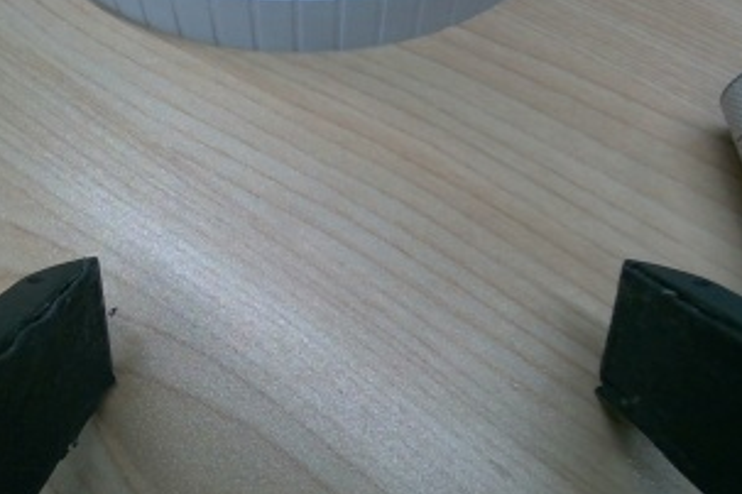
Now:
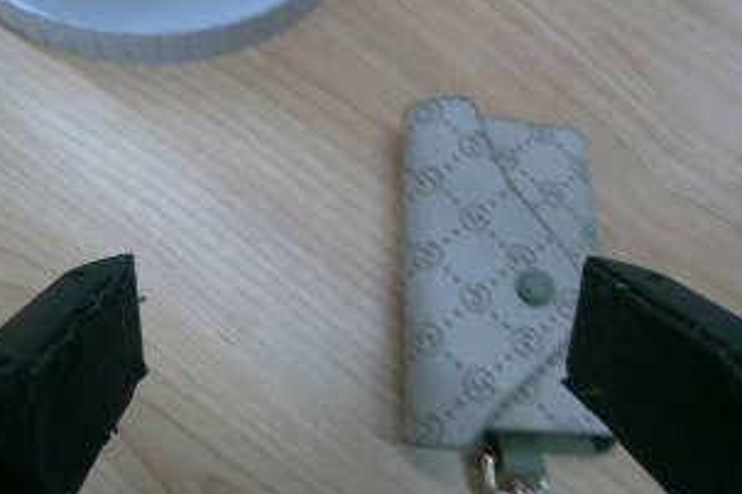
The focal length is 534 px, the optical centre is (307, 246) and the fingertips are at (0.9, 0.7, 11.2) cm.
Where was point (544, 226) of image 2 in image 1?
out of view
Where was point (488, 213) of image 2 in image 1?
out of view
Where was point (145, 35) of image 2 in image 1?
out of view
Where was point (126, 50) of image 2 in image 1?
[290, 28]
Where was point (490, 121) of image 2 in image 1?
out of view
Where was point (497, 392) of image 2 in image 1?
out of view
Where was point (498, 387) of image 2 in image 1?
out of view
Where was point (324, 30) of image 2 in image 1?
[550, 0]
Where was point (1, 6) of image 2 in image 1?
out of view
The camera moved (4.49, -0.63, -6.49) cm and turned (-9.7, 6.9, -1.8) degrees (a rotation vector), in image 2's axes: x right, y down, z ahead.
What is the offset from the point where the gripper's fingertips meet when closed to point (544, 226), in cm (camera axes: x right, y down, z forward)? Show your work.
In image 1: out of view, so can't triangulate
Depth by eye ≈ 15.6 cm
Right of the camera = (x − centre x) × depth ÷ focal length = (544 − 307) × 15.6 ÷ 534 = 6.9 cm
Down from the camera = (y − centre y) × depth ÷ focal length = (226 − 246) × 15.6 ÷ 534 = -0.6 cm
Offset = (right, down, depth) − fingertips = (6.9, -0.6, 15.6) − (0.9, 0.7, 11.2) = (6.0, -1.3, 4.4) cm
Between the fingers? no
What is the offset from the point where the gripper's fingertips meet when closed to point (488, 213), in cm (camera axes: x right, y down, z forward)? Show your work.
In image 1: out of view, so can't triangulate
Depth by eye ≈ 15.7 cm
Right of the camera = (x − centre x) × depth ÷ focal length = (488 − 307) × 15.7 ÷ 534 = 5.3 cm
Down from the camera = (y − centre y) × depth ÷ focal length = (213 − 246) × 15.7 ÷ 534 = -1.0 cm
Offset = (right, down, depth) − fingertips = (5.3, -1.0, 15.7) − (0.9, 0.7, 11.2) = (4.4, -1.7, 4.5) cm
Between the fingers? no
